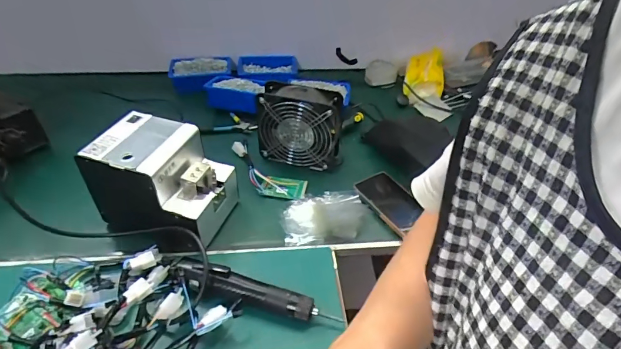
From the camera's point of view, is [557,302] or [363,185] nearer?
[557,302]

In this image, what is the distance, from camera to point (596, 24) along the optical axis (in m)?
0.20

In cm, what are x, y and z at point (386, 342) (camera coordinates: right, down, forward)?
(4.7, 10.5, 23.8)

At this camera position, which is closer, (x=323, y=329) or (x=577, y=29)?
(x=577, y=29)

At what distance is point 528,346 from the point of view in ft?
0.62

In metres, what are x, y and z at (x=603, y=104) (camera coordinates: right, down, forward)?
(0.140, -0.033, 0.182)

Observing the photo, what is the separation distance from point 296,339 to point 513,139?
380 mm

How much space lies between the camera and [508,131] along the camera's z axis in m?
0.23

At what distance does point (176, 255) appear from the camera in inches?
22.68

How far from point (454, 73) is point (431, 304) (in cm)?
83.2

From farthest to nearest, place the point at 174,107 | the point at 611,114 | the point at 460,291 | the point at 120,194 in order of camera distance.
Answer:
the point at 174,107
the point at 120,194
the point at 460,291
the point at 611,114

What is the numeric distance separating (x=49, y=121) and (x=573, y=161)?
1059 mm

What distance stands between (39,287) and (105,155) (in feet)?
0.63

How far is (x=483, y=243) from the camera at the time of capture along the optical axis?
24.0 cm

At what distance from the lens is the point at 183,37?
103.3 centimetres

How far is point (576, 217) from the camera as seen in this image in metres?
0.18

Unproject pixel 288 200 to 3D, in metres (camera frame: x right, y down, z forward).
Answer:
(-0.039, 0.045, 0.670)

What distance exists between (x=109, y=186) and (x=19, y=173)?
31.3 centimetres

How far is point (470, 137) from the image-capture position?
0.801ft

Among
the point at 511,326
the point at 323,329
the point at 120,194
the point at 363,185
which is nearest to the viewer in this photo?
the point at 511,326

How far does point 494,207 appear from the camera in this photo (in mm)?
232

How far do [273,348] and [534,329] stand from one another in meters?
0.37

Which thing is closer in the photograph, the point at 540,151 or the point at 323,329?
the point at 540,151
